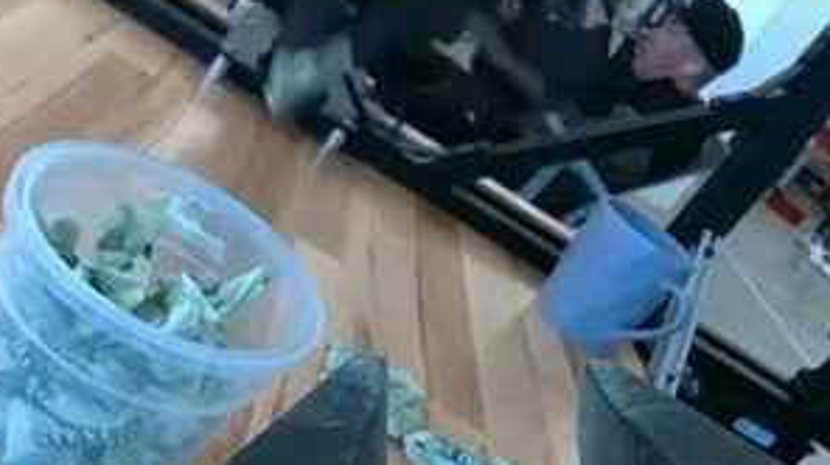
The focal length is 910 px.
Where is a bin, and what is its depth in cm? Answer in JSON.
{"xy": [127, 357], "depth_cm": 24.8}
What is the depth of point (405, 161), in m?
0.764
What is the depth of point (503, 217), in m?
0.810
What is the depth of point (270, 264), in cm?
31.6
